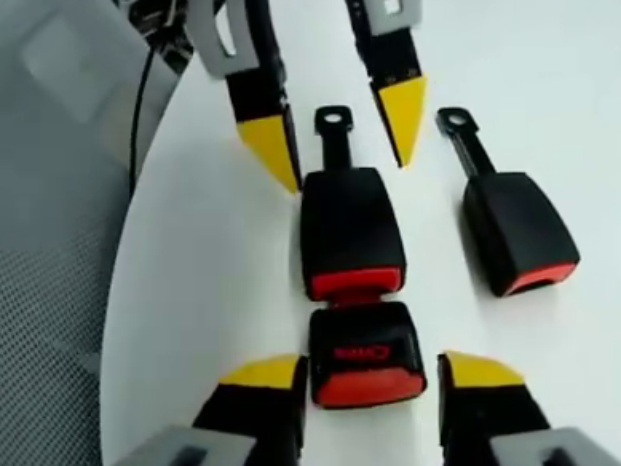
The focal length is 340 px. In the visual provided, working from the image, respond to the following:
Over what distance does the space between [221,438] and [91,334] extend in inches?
7.23

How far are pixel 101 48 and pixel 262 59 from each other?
20.5 cm

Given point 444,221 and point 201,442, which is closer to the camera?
point 201,442

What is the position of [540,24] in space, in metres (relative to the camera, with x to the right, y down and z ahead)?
(0.335, -0.311, 0.346)

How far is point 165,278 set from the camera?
0.633ft

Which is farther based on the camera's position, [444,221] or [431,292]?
[444,221]

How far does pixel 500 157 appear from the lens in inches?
8.49

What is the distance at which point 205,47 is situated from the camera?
12.1 cm

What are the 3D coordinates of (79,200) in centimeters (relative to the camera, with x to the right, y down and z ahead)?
(-17.3, -2.0, 20.7)

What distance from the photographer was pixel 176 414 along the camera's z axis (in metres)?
0.151

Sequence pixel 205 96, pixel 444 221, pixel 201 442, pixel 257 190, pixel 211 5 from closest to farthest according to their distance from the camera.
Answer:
pixel 201 442 → pixel 211 5 → pixel 444 221 → pixel 257 190 → pixel 205 96

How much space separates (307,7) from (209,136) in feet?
0.871

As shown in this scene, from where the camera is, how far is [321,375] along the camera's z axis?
0.436 feet

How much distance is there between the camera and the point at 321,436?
0.141 meters

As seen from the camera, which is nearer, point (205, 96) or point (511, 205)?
point (511, 205)

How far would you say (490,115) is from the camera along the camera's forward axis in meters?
0.240

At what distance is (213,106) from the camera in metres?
0.275

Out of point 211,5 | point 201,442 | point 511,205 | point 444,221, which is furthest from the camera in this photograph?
point 444,221

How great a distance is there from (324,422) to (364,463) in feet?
0.094

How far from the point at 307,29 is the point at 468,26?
0.204 m

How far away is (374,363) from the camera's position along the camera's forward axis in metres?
0.130

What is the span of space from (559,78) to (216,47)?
357 mm

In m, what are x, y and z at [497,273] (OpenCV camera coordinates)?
(0.095, 0.023, 0.155)
